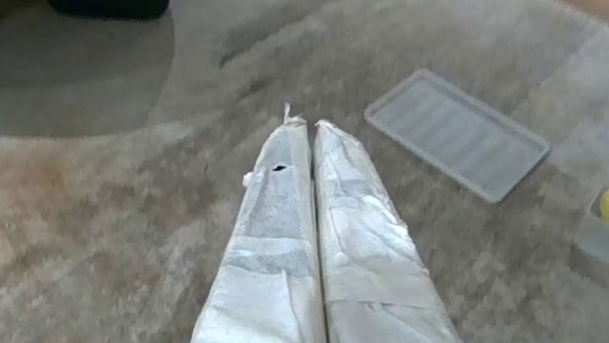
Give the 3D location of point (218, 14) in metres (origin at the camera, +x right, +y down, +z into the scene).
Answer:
(-0.179, -0.323, 1.257)

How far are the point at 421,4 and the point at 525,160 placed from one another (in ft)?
1.531

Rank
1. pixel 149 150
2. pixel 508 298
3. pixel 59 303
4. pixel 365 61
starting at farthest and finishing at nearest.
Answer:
pixel 365 61 → pixel 149 150 → pixel 508 298 → pixel 59 303

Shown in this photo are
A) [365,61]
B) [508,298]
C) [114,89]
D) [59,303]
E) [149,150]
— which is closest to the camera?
[59,303]

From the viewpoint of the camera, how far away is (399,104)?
111.9 centimetres

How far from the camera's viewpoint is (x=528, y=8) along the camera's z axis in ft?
4.549

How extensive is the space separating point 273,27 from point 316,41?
0.313 ft

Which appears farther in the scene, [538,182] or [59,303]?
[538,182]

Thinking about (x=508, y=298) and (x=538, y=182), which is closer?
(x=508, y=298)

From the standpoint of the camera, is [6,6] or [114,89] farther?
[6,6]

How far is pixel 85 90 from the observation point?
1066 millimetres

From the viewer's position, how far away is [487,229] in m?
0.955

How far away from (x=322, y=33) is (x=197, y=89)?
0.300 meters

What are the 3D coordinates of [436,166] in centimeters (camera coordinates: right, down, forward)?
(21.3, -0.8, 102.7)

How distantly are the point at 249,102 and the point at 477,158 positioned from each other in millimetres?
399

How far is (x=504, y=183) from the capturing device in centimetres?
101.8

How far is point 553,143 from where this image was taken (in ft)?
3.601

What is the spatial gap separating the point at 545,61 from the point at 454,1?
0.242 metres

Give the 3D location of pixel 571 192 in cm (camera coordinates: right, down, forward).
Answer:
(42.6, 3.4, 102.6)

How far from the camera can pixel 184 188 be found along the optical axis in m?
0.943

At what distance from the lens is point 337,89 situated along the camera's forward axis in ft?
3.726

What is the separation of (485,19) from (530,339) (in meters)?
0.741

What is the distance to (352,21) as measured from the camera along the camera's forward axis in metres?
1.284
